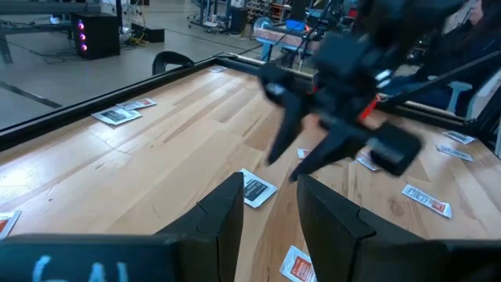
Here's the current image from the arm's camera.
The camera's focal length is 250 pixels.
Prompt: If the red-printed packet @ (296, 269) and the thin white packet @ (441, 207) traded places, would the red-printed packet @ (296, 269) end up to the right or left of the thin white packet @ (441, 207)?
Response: right

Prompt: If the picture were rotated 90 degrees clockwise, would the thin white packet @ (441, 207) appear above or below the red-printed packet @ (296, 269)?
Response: below

